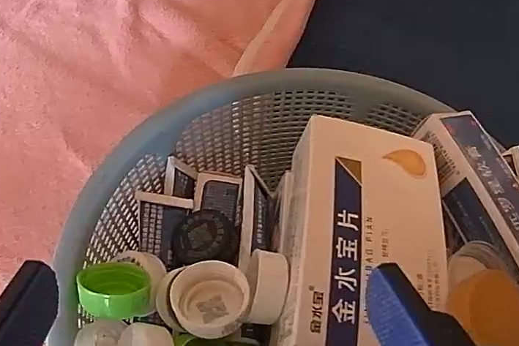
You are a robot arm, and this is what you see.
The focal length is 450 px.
Is the width of the green cap at <113, 292> too great for fingers that open to 0.01 m?

Yes

Imagine someone sliding the green cap at <113, 292> over to the orange cap at <489, 313>. Right or left, in the image?

right

The orange cap at <489, 313> doesn't move. Which direction in the frame, up or down, does the white box at <364, 240> have to travel to reach it?

down

Would a person carrying the grey-blue basket at <101, 189> over to the white box at <364, 240> have to move it toward the right or the left side of the photo?

right

To reach the grey-blue basket at <101, 189>, which is stationary, would the orange cap at <489, 313> move closer to the camera or farther from the camera?

farther

